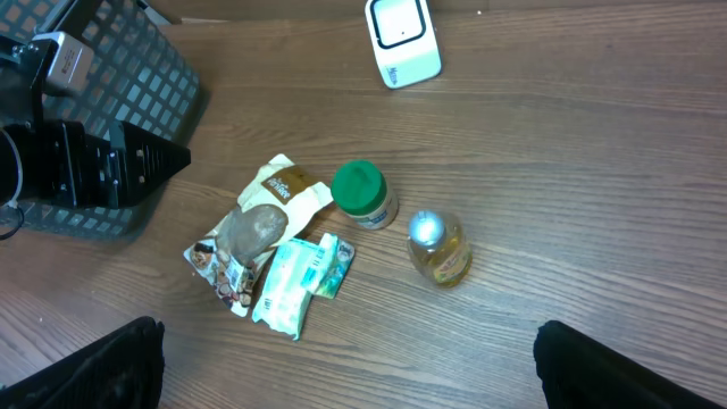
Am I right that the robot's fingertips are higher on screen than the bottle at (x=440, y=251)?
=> no
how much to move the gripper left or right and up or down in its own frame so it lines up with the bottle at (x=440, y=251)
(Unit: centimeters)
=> right by 7.1 centimeters, then down by 10.7 centimeters
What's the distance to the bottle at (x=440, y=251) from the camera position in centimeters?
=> 33.2 centimeters
